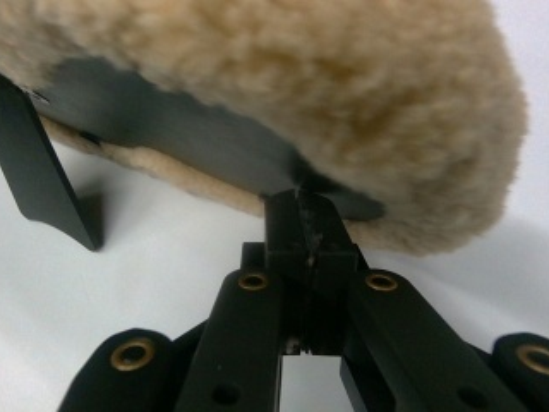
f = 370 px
depth from camera for point column 141, row 337
In inches, please. Tell me briefly.
2.4 inches, roughly.
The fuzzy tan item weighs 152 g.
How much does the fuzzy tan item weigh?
The fuzzy tan item weighs 152 g.
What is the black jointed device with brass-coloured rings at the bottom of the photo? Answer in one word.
Gripper
How much is the distance from point column 175, row 198 to the flat black strap near column 31, row 158 (inches)? Tell me briefly.
~2.3 inches
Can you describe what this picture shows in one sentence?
A black gripper reaches up to a fuzzy tan item with a flat dark grey strip on it, lying on a white surface.
